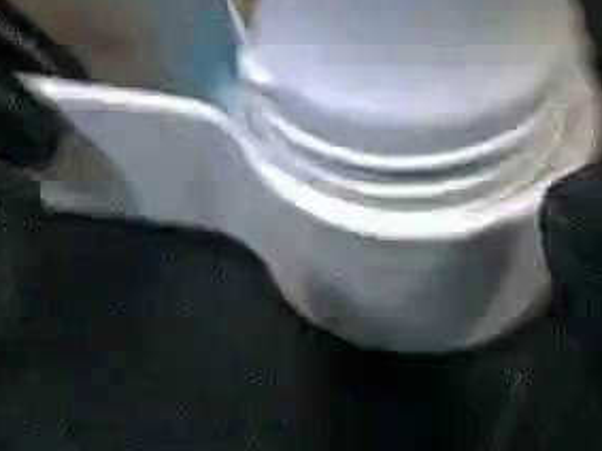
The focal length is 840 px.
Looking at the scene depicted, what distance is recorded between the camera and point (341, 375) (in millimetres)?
188

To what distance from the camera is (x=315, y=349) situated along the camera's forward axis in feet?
0.631

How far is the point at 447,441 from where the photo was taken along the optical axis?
0.178 meters

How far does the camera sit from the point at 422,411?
0.598 ft

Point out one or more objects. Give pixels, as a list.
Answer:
- socket (411, 228)
